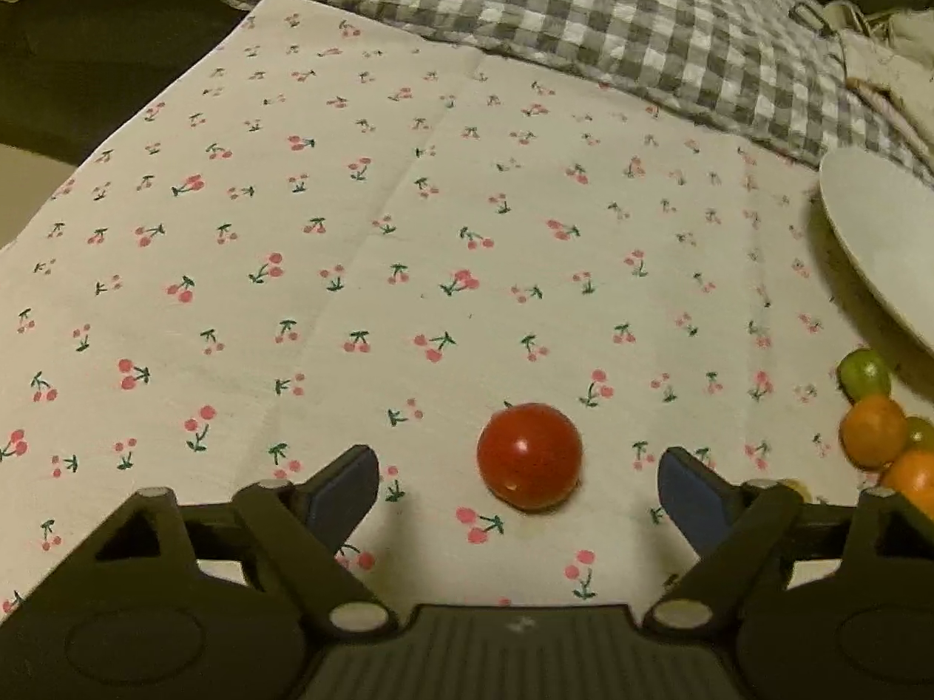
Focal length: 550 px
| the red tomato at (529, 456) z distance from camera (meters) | 0.18 |
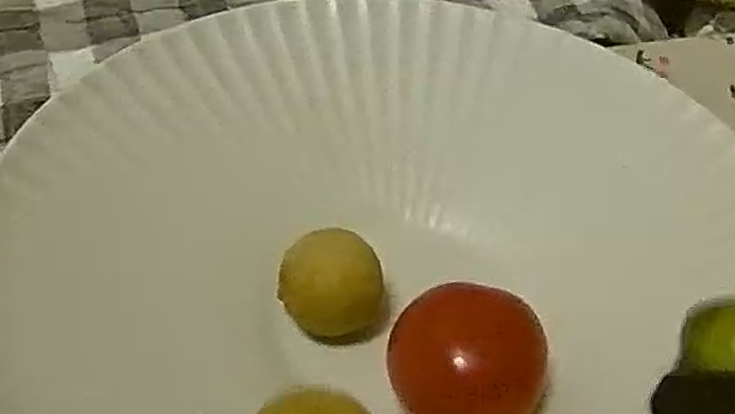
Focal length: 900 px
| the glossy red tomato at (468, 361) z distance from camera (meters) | 0.19 |
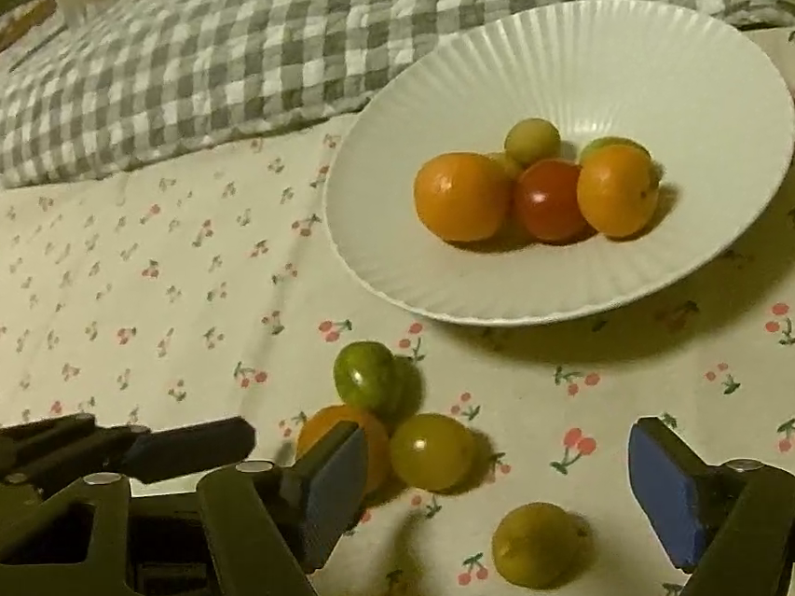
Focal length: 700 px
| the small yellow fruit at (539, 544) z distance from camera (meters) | 0.21 |
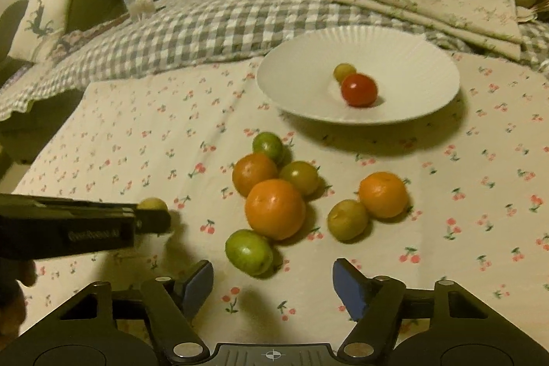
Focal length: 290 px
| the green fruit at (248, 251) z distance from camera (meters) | 0.18 |
